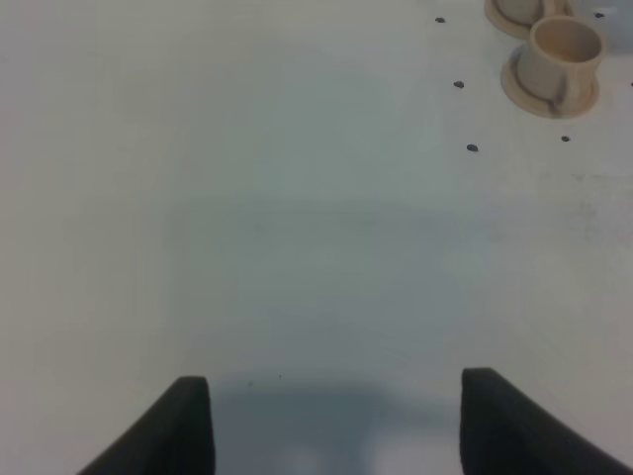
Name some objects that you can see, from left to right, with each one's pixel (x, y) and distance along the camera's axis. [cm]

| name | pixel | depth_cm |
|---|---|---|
| beige saucer | [511, 87] | 45.2 |
| beige saucer | [519, 31] | 48.2 |
| beige cup | [553, 74] | 42.0 |

